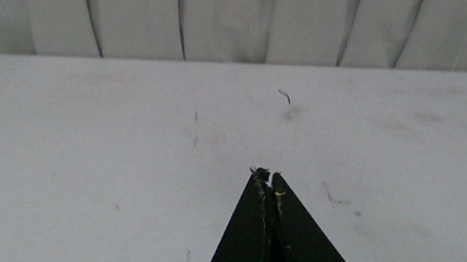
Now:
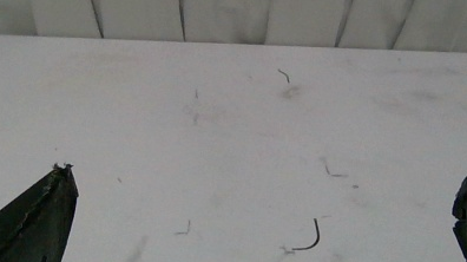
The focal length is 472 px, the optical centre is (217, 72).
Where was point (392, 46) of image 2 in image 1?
[393, 65]
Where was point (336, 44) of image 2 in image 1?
[337, 63]
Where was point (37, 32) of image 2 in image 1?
[35, 52]
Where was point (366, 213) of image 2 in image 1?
[369, 242]
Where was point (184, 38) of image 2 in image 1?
[184, 58]
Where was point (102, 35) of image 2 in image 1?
[100, 55]
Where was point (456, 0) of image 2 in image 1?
[459, 19]
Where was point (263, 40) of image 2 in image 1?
[264, 60]
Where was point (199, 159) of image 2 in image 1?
[199, 185]
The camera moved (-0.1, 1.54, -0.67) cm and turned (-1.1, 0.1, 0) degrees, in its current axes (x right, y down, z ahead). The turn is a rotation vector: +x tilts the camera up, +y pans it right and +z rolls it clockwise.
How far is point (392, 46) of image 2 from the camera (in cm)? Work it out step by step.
In image 1: (393, 65)
Lens distortion: small
Without the rotation = (393, 65) rotated by (1.1, -0.1, 0) degrees = (392, 56)
Shift in y = 56 - 46 = 10 px
Pixels from centre = 56 - 72 = -16 px
Depth = (focal length * move down - pixels from centre * move ahead) / shift = (472 * 1.54 - (-16) * (-0.67)) / 10 = (726.88 - 10.72) / 10 = 716.16 / 10 = 71.6 cm
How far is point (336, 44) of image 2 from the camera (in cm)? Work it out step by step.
In image 1: (337, 63)
Lens distortion: small
Without the rotation = (337, 63) rotated by (1.1, -0.1, 0) degrees = (336, 54)
Shift in y = 54 - 44 = 10 px
Pixels from centre = 54 - 72 = -18 px
Depth = (focal length * move down - pixels from centre * move ahead) / shift = (472 * 1.54 - (-18) * (-0.67)) / 10 = (726.88 - 12.06) / 10 = 714.82 / 10 = 71.5 cm
